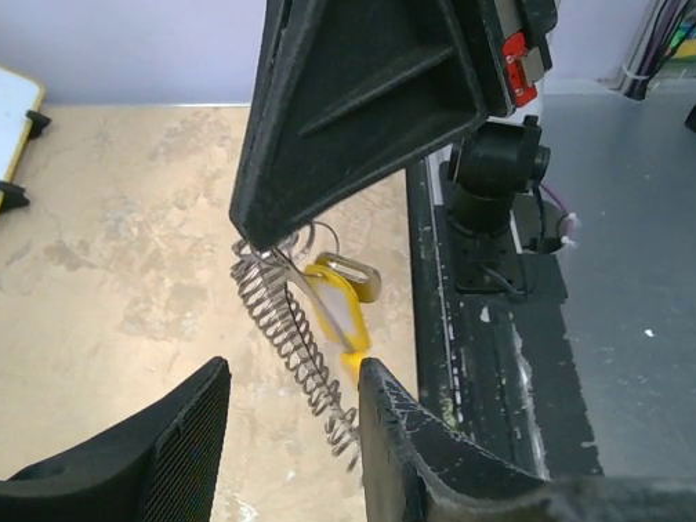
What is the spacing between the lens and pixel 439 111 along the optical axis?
0.553ft

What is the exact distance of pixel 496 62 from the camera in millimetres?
150

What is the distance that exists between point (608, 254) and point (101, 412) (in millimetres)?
534

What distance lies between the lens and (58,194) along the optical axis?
655 mm

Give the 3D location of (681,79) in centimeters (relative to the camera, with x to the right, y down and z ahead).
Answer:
(48.1, -26.2, 80.0)

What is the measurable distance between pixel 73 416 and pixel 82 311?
11.9 centimetres

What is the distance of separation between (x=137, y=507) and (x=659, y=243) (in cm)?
64.2

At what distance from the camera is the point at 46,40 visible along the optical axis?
29.78 inches

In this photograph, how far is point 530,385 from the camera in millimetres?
485

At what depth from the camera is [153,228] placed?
61.9 cm

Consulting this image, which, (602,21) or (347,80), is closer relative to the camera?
(347,80)

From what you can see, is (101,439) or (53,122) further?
(53,122)

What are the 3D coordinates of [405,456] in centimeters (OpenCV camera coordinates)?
(0.9, 3.2, 8.6)

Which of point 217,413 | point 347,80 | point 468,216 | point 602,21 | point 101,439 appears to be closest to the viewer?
point 101,439

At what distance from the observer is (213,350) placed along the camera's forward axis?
1.687 ft

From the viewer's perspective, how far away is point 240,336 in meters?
0.524

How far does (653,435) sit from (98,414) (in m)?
0.484

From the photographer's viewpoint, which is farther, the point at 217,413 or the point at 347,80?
the point at 347,80

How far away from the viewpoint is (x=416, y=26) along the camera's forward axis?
0.511ft

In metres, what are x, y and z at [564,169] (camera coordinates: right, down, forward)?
(0.265, -0.113, 0.675)

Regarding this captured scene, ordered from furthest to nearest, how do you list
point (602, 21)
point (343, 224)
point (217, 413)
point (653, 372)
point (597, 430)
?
point (602, 21) → point (343, 224) → point (653, 372) → point (597, 430) → point (217, 413)

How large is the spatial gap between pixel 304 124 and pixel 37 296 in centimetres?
51.7

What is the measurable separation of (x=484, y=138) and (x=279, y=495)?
1.175ft
